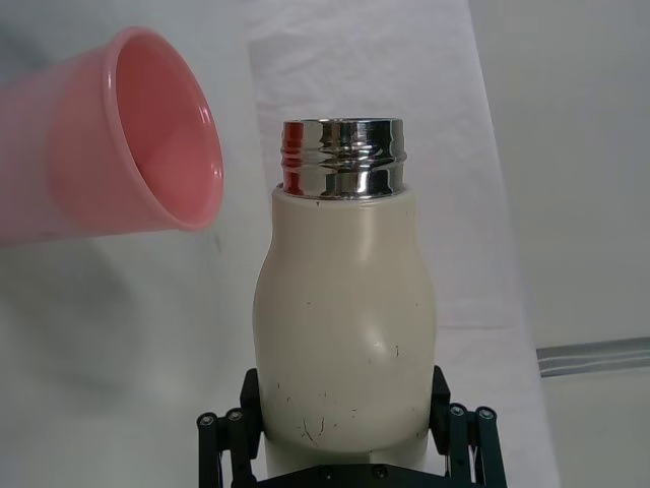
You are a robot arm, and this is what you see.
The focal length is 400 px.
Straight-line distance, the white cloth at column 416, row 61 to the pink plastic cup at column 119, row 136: 53.7 centimetres.
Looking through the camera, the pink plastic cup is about 10.5 centimetres away.
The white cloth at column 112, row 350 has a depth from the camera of 20.4 centimetres.
